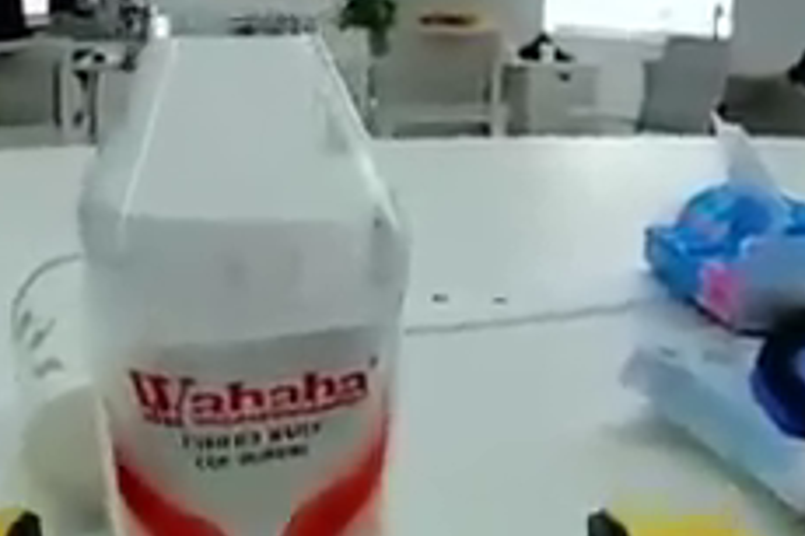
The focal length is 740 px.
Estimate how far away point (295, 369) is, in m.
0.107
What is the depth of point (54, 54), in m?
2.405
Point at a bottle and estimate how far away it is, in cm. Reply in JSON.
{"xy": [243, 218], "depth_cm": 10.5}
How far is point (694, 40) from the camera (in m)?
2.724
